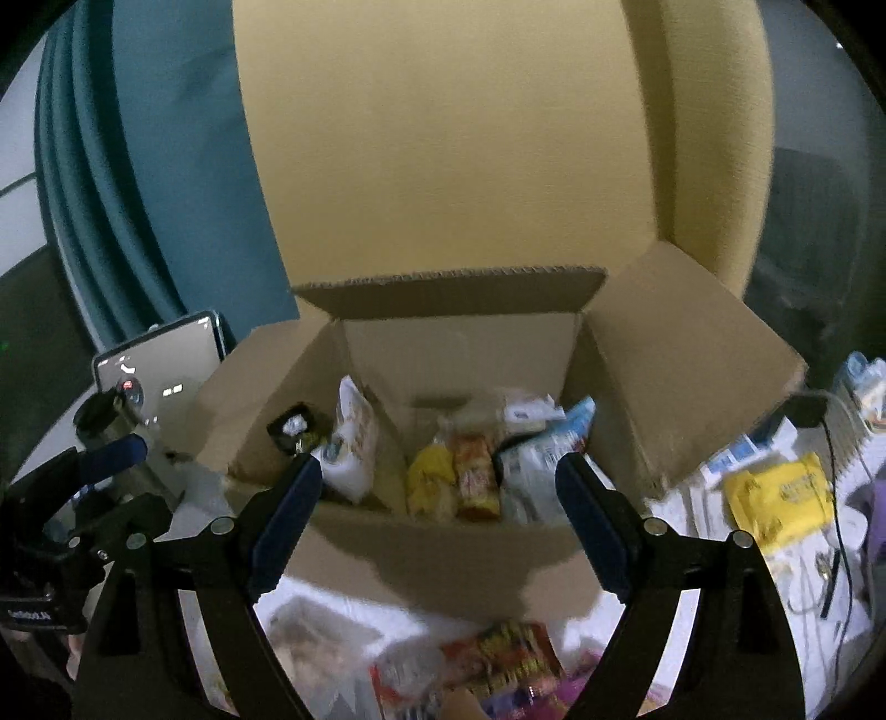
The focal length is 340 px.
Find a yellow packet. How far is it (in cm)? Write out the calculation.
Pixel: (429, 482)
Edges: (405, 482), (456, 482)
Apparent span = 456 − 405 = 51 px
Real span ≈ 4.2 cm
Depth = focal length × real span / apparent span = 340 × 4.2 / 51 = 28.0 cm
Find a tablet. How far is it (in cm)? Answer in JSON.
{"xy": [161, 377], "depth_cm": 35.3}
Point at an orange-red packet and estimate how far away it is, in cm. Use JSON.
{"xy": [477, 471], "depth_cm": 27.6}
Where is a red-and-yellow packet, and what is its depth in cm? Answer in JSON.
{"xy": [499, 654], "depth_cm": 15.5}
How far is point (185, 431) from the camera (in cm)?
23.6
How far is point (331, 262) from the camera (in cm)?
32.2
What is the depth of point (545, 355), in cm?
36.0
